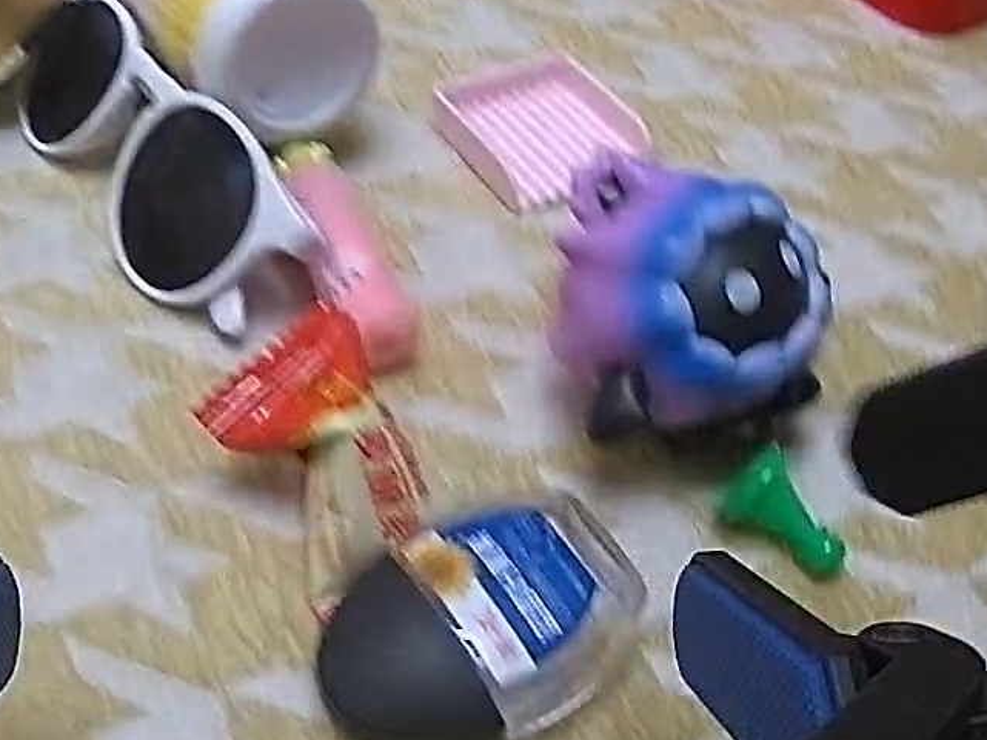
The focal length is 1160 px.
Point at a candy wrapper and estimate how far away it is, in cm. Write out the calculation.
Position in the image: (302, 396)
Endpoints: (263, 351), (383, 550)
Span in the image = √((383 - 263)² + (550 - 351)²) = 232 px
True span ≈ 4.1 cm
Depth = focal length · true span / span in the image = 1160 · 4.1 / 232 = 20.5 cm
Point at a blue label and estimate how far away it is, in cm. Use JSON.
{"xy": [533, 576], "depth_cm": 17.7}
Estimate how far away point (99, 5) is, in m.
0.279
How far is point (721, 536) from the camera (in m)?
0.202
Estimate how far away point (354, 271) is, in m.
0.231
